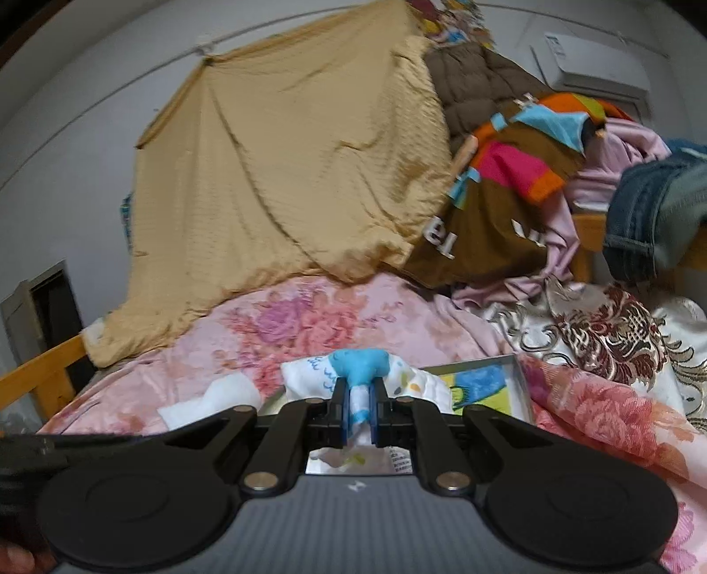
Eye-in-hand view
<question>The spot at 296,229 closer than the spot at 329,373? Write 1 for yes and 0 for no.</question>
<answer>0</answer>
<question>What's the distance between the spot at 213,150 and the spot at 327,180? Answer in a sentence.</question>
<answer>It comes to 44.2cm.</answer>
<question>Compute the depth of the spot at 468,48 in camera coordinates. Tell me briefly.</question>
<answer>Depth: 68.8cm.</answer>
